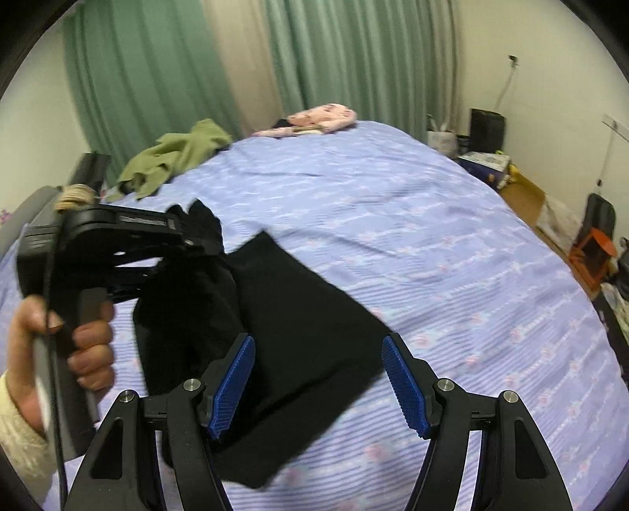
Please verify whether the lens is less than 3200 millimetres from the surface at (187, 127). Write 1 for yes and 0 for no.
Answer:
1
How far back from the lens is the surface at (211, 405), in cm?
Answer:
6.6 centimetres
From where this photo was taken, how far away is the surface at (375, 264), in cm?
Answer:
33.2 centimetres
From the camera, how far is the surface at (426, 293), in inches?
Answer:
11.4 inches
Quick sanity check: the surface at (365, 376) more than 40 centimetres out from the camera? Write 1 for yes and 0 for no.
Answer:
0
